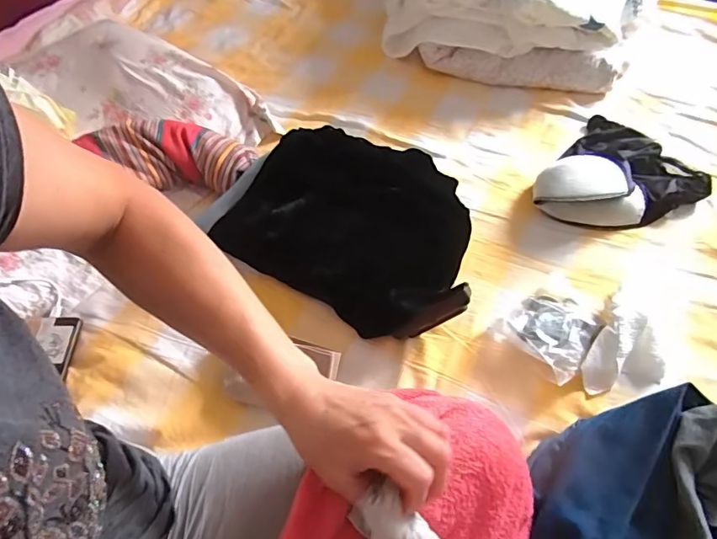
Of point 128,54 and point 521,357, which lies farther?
point 128,54

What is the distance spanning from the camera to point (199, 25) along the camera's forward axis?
3.379ft

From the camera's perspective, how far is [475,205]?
740 millimetres

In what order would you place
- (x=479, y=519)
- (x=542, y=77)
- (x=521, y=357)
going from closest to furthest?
(x=479, y=519) → (x=521, y=357) → (x=542, y=77)

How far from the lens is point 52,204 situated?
0.298 metres

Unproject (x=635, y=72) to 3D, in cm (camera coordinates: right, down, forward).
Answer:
(51.2, -36.5, 91.5)

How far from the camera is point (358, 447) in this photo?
0.340 metres

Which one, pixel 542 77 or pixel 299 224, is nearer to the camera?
pixel 299 224

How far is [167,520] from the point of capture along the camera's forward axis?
1.281ft

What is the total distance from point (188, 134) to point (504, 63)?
57.0cm

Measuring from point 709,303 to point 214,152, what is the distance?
2.292 feet

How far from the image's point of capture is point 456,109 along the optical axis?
89.3 centimetres

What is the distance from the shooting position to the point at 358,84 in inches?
39.73

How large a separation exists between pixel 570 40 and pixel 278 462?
832 millimetres

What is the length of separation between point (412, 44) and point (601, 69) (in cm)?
33.5

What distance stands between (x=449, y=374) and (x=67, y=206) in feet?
1.410

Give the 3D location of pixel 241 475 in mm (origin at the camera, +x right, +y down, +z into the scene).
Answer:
(-102, 179, 431)

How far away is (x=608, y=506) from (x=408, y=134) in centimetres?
61.0

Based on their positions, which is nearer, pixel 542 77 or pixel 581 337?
pixel 581 337

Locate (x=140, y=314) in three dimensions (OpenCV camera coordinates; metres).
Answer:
(-0.287, 0.059, 0.652)

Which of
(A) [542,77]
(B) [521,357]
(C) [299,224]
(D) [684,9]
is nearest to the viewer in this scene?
(B) [521,357]

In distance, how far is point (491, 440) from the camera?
41.4 centimetres

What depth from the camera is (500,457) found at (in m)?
0.406
